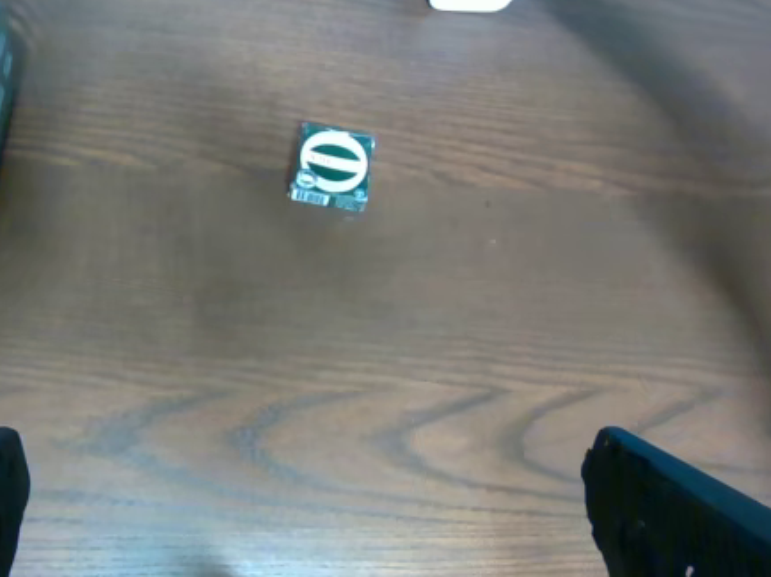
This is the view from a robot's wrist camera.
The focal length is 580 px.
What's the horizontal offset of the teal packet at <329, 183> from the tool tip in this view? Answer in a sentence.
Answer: To line the gripper up with the teal packet at <329, 183>, it needs to move 2.4 cm to the right.
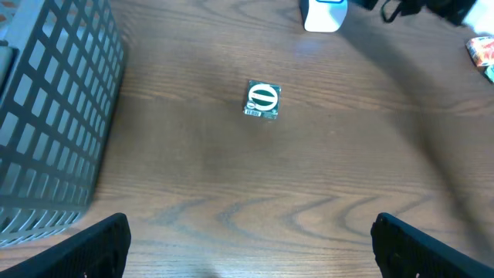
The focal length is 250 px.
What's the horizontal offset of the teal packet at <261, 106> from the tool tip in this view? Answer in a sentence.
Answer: To line the gripper up with the teal packet at <261, 106>, it needs to move 2.4 cm to the right.
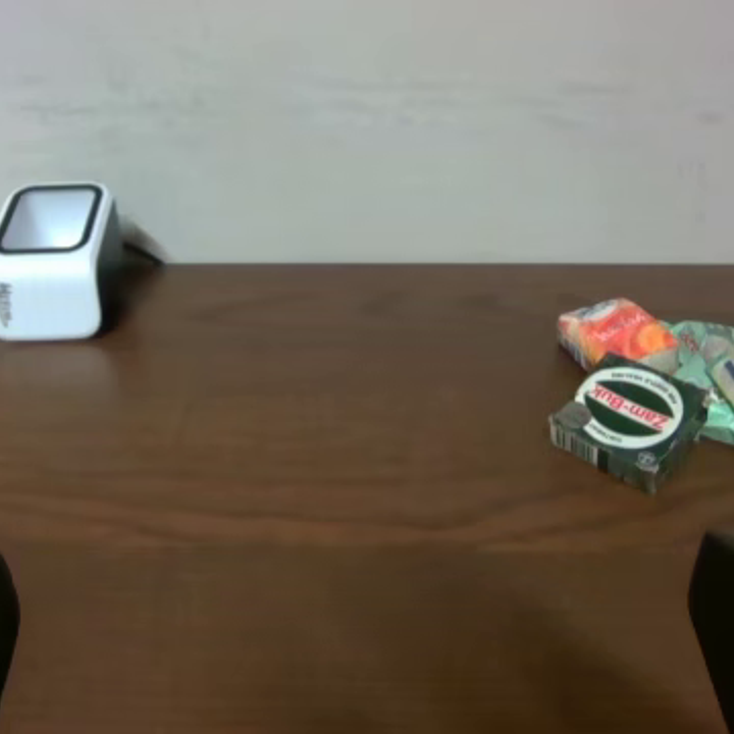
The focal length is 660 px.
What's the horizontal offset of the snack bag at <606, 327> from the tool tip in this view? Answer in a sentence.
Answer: To line the gripper up with the snack bag at <606, 327>, it needs to move 17.4 cm to the right.
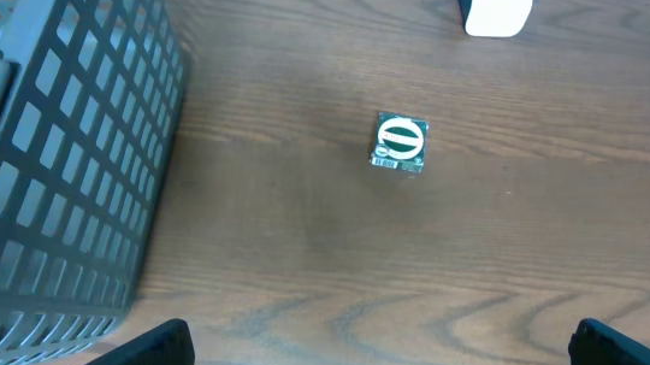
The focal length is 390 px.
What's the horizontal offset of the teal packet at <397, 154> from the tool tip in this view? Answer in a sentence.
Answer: To line the gripper up with the teal packet at <397, 154>, it needs to move 2.4 cm to the right.
